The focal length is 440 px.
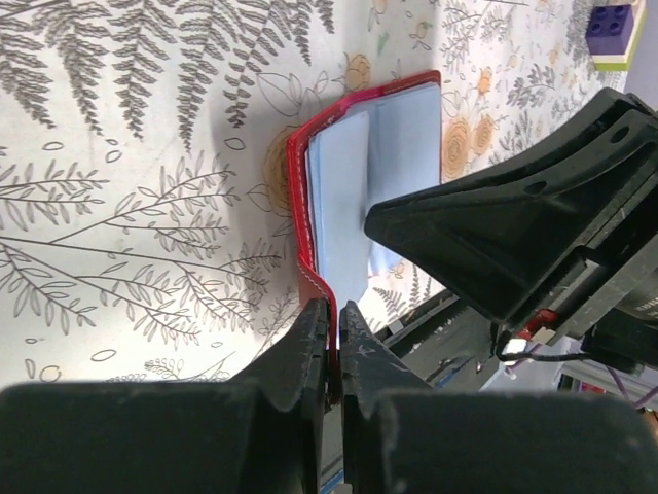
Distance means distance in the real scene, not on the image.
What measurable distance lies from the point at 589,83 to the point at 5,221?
560 mm

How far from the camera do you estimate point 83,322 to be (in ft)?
0.477

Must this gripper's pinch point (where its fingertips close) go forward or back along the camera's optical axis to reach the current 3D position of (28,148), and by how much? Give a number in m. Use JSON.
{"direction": "back", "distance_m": 0.027}

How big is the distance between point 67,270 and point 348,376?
102 millimetres

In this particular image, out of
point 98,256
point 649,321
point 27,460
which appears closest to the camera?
point 27,460

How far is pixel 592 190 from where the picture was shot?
163 millimetres

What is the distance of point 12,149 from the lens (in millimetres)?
120

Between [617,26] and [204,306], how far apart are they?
484 millimetres

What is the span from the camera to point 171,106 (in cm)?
14.9

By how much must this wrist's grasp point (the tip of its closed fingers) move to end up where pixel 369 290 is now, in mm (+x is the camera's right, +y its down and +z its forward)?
(23, 6, 116)

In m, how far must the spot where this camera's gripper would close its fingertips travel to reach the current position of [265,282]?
0.060

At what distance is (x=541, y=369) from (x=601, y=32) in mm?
470

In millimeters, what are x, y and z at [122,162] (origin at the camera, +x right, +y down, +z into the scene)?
(-66, -27, 142)

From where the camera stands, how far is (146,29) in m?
0.137

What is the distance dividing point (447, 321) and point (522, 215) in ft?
0.655

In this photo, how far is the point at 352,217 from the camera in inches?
8.60

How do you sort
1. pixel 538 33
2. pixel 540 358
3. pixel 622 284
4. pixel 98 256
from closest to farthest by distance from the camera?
pixel 98 256
pixel 622 284
pixel 538 33
pixel 540 358

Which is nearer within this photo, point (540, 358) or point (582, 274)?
point (582, 274)

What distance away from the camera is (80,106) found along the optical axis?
0.424 feet

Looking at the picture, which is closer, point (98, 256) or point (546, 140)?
point (98, 256)

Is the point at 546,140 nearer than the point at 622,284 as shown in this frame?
No

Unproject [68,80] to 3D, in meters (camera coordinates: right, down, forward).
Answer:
(-0.073, -0.047, 0.125)

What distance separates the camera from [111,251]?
0.480 feet

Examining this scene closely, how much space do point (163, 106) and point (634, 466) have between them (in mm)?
153

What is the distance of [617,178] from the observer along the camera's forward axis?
0.511ft

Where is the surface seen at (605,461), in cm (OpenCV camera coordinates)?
(1.9, 1.5, 3.0)

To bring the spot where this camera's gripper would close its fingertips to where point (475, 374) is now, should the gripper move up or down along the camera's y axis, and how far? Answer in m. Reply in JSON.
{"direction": "down", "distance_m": 0.107}
